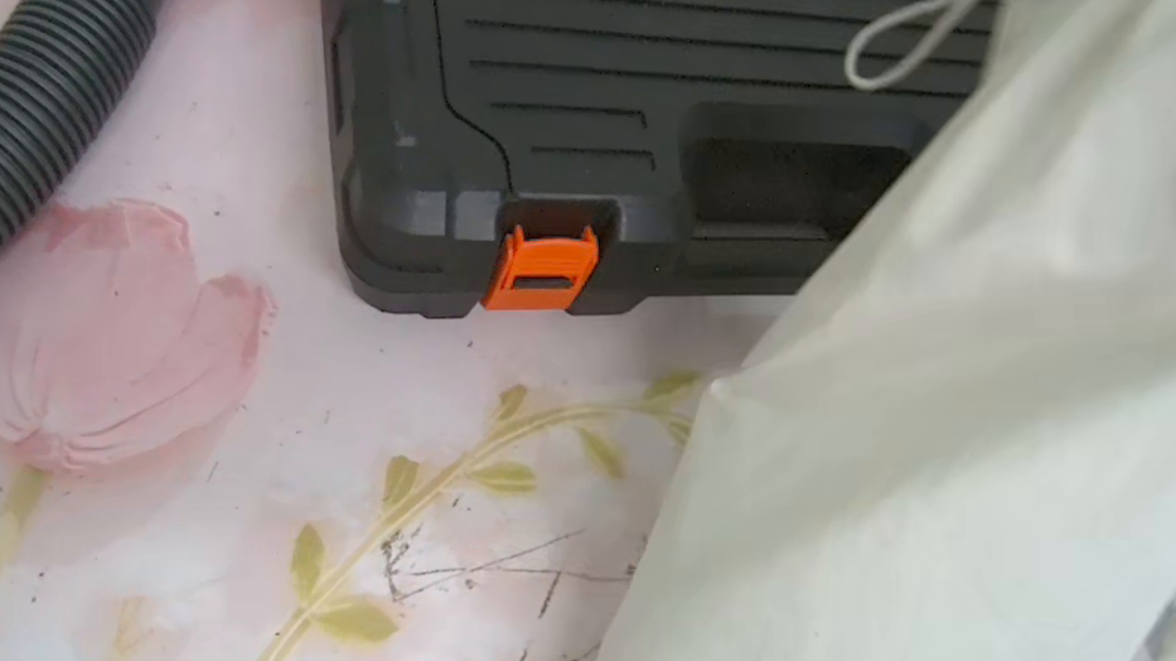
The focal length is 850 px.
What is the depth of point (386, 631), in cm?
31.4
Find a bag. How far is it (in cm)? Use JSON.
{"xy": [983, 452], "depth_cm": 20.6}
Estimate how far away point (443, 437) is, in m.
0.344
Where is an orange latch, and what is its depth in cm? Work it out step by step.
Location: (547, 268)
Edge pixels: (498, 268), (593, 268)
Size in pixels = 593 - 498 = 95 px
Real size ≈ 3.6 cm
Distance = focal length · real size / size in pixels = 850 · 3.6 / 95 = 32.2 cm
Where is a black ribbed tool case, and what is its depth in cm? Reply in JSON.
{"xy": [605, 131], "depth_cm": 31.5}
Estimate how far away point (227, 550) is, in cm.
31.0
